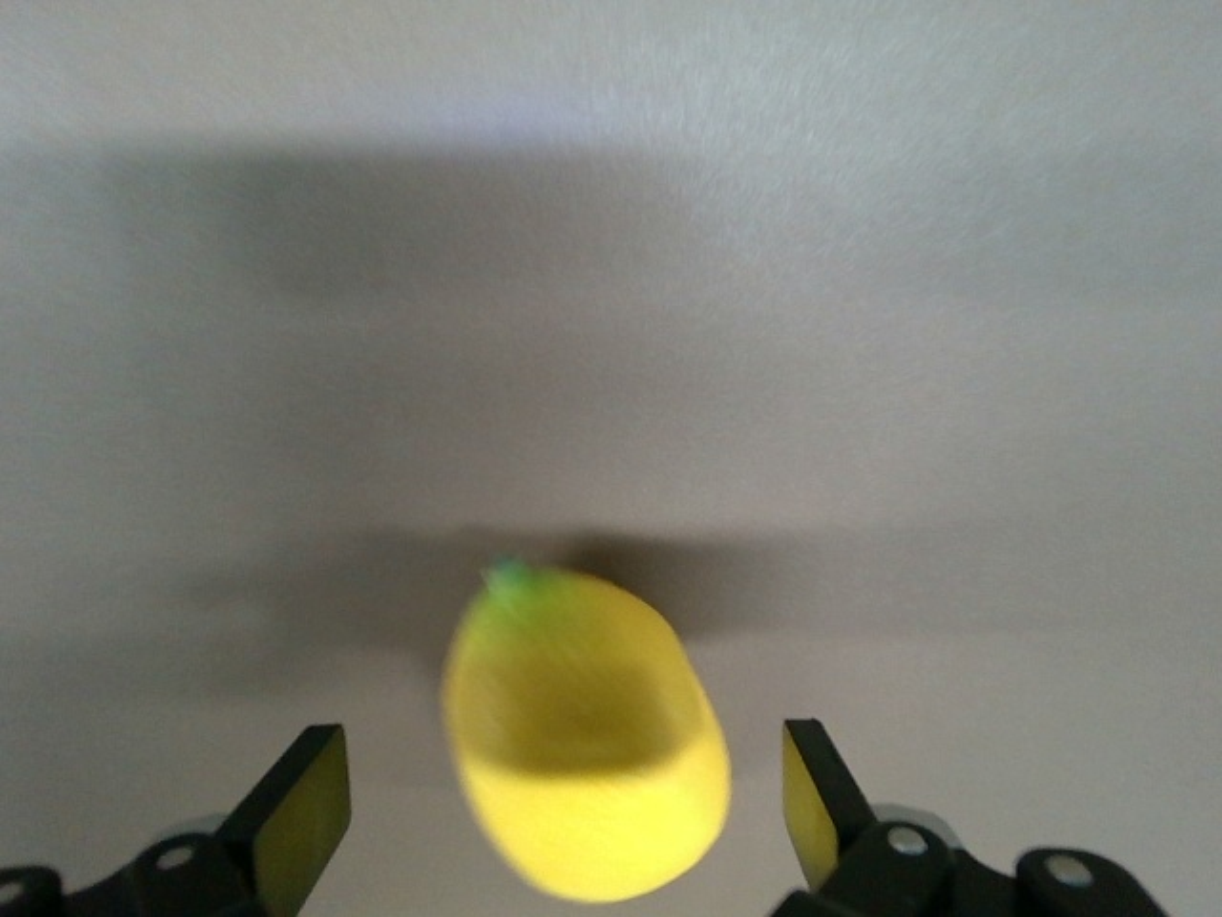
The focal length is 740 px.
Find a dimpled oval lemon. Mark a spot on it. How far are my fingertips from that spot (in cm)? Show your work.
Where the fingertips would meet: at (567, 730), depth: about 16.4 cm
Dimpled oval lemon: at (587, 744), depth: about 15.1 cm
Forward = object depth - fingertip depth = 15.1 - 16.4 = -1.3 cm
Right of the fingertips: about 0.5 cm
Down from the fingertips: about -0.2 cm
Distance = sqrt(forward^2 + right^2 + down^2) = sqrt((-1.3)^2 + 0.5^2 + (-0.2)^2) = 1.4 cm
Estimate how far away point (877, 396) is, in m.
0.184
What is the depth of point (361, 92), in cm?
15.5
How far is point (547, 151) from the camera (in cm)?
16.1
